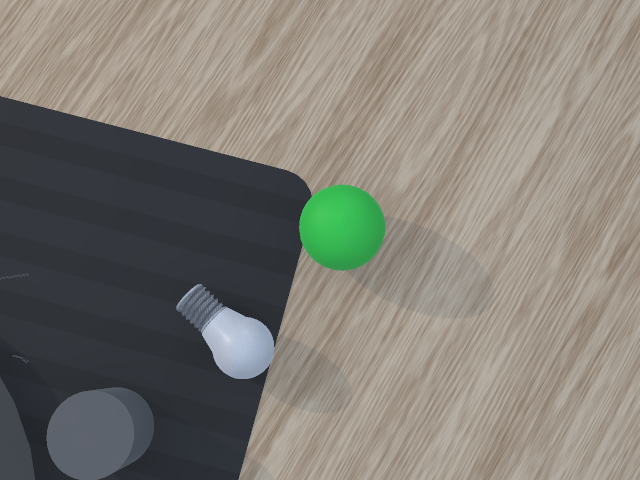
Point <4, 457> is how far from the camera?
A: 18.4 centimeters
B: 32.1 centimeters
C: 97.0 centimeters
D: 55.8 centimeters
Answer:
B
At what distance from the camera does the ball near <342, 227> appear?
A: 18.8 centimeters
B: 11.3 centimeters
C: 31.2 centimeters
D: 6.8 centimeters
Answer:
C
Is the bulb near <229, 334> less than 20 centimeters from the camera?
A: Yes
B: No
Answer:
B
Checking: how far is point <285, 26> from my camera right now?
A: 8.6 centimeters
B: 4.1 centimeters
C: 17.8 centimeters
D: 37.0 centimeters
Answer:
D
How much farther into the scene does point <517, 197> lie than the cylinder near <99, 432>?
A: 3.0 centimeters
B: 0.9 centimeters
C: 1.6 centimeters
D: 5.5 centimeters
Answer:
D
